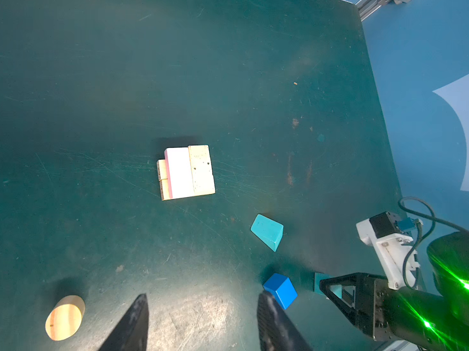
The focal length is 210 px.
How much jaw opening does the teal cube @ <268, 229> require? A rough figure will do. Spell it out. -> Five centimetres.
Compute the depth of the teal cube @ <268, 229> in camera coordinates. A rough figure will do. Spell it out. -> Thirty-three centimetres.
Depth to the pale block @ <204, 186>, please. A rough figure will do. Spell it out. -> Twenty-eight centimetres.
